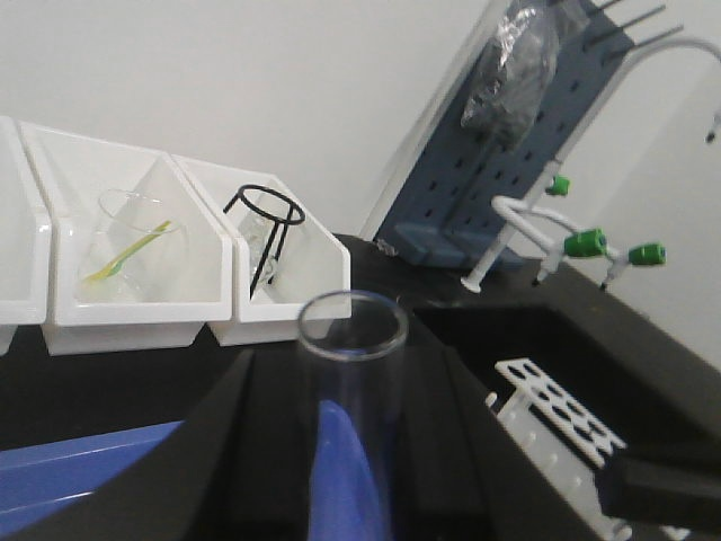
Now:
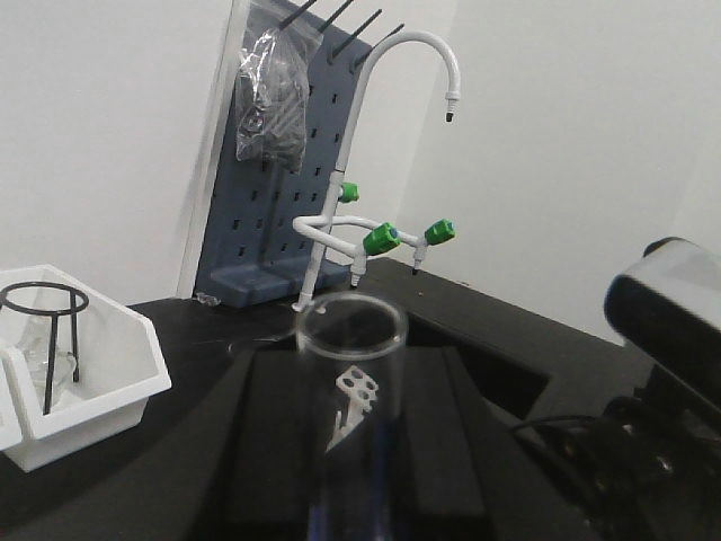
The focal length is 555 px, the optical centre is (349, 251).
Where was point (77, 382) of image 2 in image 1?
[270, 284]
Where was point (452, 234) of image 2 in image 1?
[661, 261]
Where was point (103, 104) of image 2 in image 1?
[360, 41]
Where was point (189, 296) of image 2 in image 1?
[370, 240]
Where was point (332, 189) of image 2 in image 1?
[543, 178]
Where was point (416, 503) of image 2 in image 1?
on the gripper
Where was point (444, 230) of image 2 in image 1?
[654, 254]
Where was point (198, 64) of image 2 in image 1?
[455, 22]
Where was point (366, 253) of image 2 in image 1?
[565, 252]
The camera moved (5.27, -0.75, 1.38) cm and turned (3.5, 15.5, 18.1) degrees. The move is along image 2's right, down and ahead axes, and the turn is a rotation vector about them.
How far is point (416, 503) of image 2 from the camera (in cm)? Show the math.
Same point in image 1: it moves with the camera, so can't triangulate
Depth ≈ 7.6 cm
